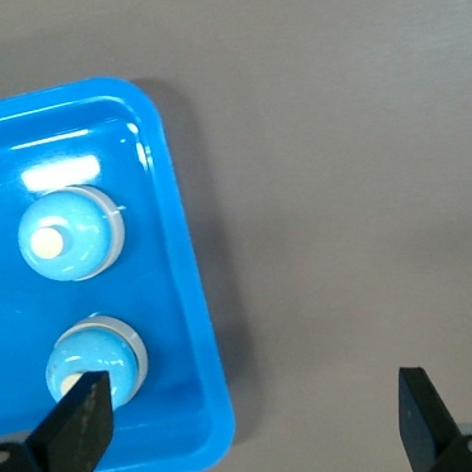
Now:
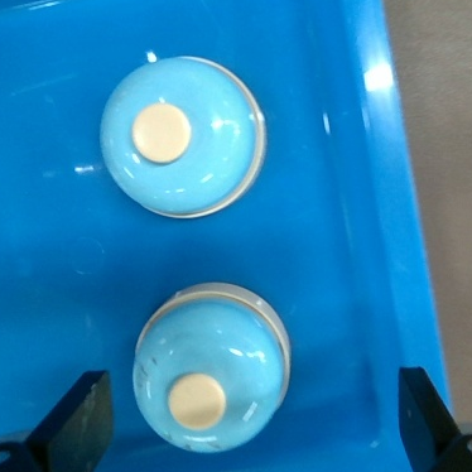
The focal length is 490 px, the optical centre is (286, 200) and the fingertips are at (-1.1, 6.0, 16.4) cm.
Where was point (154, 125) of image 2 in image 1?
[42, 240]
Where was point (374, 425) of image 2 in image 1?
[200, 400]
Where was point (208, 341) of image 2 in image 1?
[87, 354]
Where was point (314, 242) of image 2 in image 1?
[156, 288]
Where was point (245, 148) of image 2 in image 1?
[104, 237]
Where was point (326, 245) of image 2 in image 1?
[163, 290]
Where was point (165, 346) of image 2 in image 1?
[63, 357]
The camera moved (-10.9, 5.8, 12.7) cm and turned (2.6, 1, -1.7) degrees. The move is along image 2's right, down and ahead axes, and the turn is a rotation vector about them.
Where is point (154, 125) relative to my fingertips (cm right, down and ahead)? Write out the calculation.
In image 1: (42, 240)
Lens distortion: small
Without the rotation = (42, 240) rotated by (-2.6, -1, 1.7) degrees = (29, 255)
Shift in y = 255 − 125 = 130 px
Pixels from centre = 255 − 200 = 55 px
Depth = (focal length × move down − pixels from centre × move ahead) ÷ shift = (490 × 5.8 − 55 × 12.7) ÷ 130 = (2842 − 698.5) ÷ 130 = 2143.5 ÷ 130 = 16.5 cm
Right of the camera = (x − centre x) × depth ÷ focal length = (154 − 286) × 16.5 ÷ 490 = -4.4 cm
Down from the camera = (y − centre y) × depth ÷ focal length = (125 − 200) × 16.5 ÷ 490 = -2.5 cm
From the fingertips = (right, down, depth) − fingertips = (-4.4, -2.5, 16.5) − (-1.1, 6.0, 16.4) = (-3.3, -8.5, 0.1) cm
Between the fingers? no
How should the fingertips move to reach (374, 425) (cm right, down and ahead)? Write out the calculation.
In image 1: (200, 400)
Lens distortion: small
Without the rotation = (200, 400) rotated by (-2.6, -1, 1.7) degrees = (183, 424)
Shift in x = 183 − 374 = -191 px
Pixels from centre = 183 − 286 = -103 px
Depth = (focal length × move right − pixels from centre × move ahead) ÷ shift = (490 × (-10.9) − (-103) × 12.7) ÷ (-191) = (-5341 − (-1308.1)) ÷ (-191) = -4032.9 ÷ (-191) = 21.1 cm
Right of the camera = (x − centre x) × depth ÷ focal length = (374 − 286) × 21.1 ÷ 490 = 3.8 cm
Down from the camera = (y − centre y) × depth ÷ focal length = (425 − 200) × 21.1 ÷ 490 = 9.7 cm
From the fingertips = (right, down, depth) − fingertips = (3.8, 9.7, 21.1) − (-1.1, 6.0, 16.4) = (4.9, 3.7, 4.7) cm
Between the fingers? no
